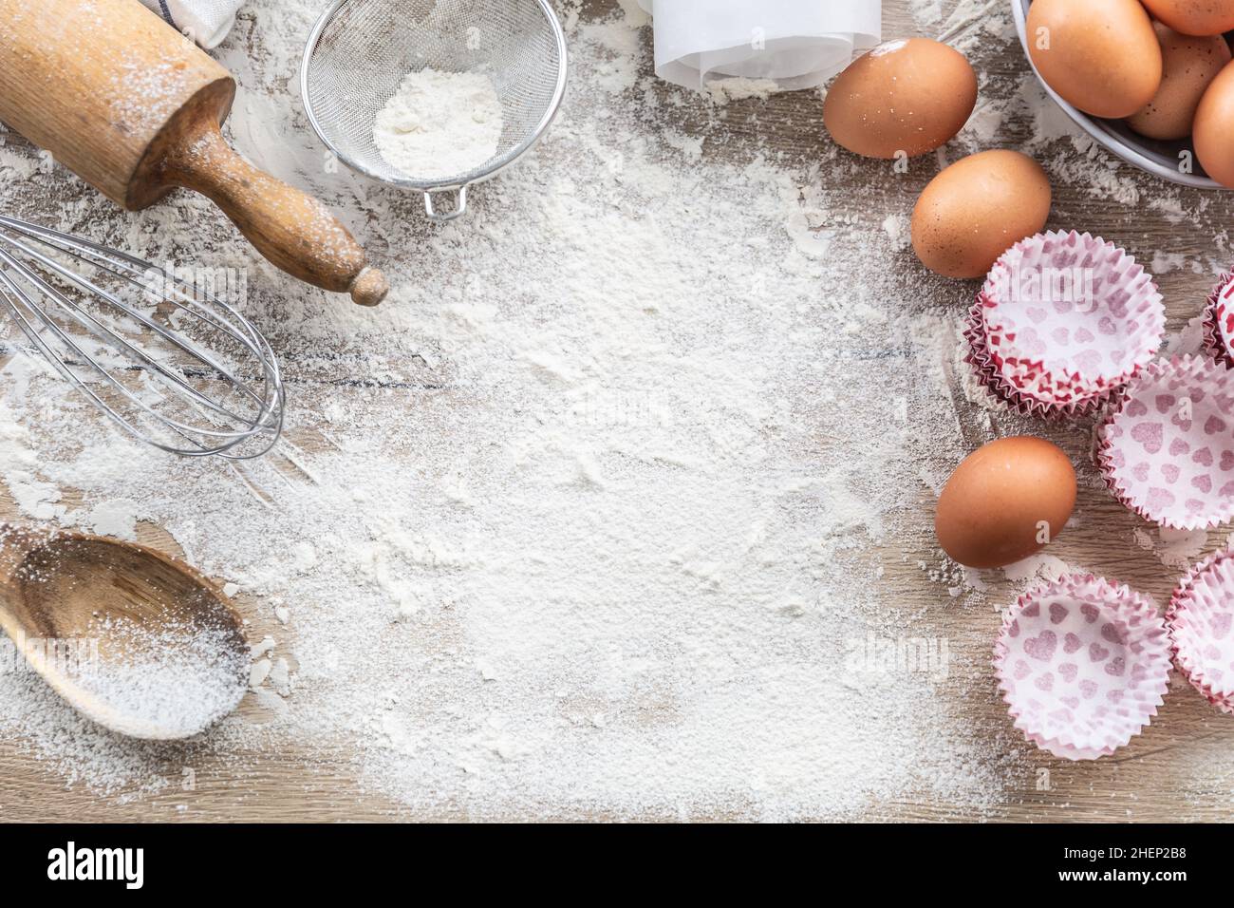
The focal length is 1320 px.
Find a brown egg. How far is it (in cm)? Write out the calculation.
Position in the image: (901, 99)
Edge pixels: (825, 123), (975, 74)
Size in the image = √((975 - 825)² + (123 - 74)²) = 158 px
Physical size ≈ 5.6 cm
Distance = focal length · physical size / size in the image = 1320 · 5.6 / 158 = 46.8 cm
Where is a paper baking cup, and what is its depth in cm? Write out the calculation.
Position in the image: (1064, 323)
Edge pixels: (975, 369), (1150, 278)
Size in the image = √((1150 - 975)² + (369 - 278)²) = 197 px
Physical size ≈ 7.2 cm
Distance = focal length · physical size / size in the image = 1320 · 7.2 / 197 = 48.2 cm
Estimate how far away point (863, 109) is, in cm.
47.0
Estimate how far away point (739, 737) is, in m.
0.50
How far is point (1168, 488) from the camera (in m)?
0.48
